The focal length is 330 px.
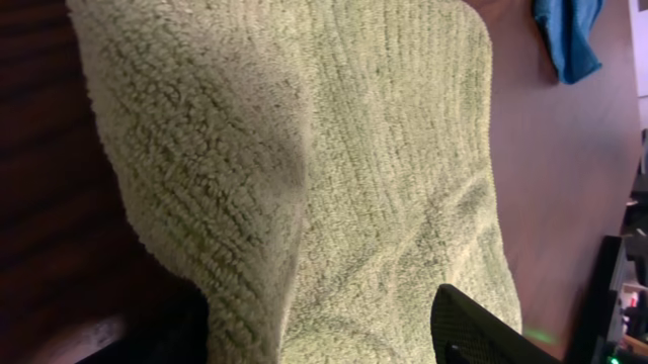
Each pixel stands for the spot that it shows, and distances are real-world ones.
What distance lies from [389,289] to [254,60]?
12.3cm

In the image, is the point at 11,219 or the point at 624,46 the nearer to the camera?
the point at 11,219

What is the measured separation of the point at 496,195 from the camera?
0.255m

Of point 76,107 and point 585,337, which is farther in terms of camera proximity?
point 585,337

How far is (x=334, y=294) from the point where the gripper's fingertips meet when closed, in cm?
5.0

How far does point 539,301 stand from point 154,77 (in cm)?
37.0

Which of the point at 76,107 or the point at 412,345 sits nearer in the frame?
the point at 76,107

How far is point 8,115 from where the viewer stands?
0.271 feet

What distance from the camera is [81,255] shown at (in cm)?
9.2

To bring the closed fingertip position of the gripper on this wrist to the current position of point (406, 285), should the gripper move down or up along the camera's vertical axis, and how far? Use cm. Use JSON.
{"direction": "down", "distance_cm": 2.1}

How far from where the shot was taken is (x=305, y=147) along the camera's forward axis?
0.426 ft

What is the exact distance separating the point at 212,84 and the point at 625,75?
29.07 inches

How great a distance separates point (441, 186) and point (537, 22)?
0.740ft

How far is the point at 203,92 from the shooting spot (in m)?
0.090

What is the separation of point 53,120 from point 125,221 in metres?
0.033

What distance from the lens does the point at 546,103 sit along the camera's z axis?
0.321 metres

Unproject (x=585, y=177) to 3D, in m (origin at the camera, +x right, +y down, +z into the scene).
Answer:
(0.329, -0.007, 0.413)

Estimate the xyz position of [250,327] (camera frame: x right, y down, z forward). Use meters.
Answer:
(-0.019, 0.037, 0.083)

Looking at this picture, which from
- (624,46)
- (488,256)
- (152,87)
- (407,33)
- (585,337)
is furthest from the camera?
(624,46)

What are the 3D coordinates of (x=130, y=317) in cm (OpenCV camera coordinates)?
(-6.0, 4.2, 10.0)

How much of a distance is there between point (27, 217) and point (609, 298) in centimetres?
56.0

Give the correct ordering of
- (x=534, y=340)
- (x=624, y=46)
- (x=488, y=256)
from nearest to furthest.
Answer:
(x=488, y=256)
(x=534, y=340)
(x=624, y=46)

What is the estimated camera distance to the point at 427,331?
184 millimetres

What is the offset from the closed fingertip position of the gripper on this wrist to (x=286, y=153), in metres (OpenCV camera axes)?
(-0.013, -0.044, 0.023)

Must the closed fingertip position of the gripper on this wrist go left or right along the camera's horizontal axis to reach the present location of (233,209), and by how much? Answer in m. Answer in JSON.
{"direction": "left", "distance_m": 0.025}

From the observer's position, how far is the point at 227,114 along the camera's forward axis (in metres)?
0.096

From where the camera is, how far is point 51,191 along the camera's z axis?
8.8 cm
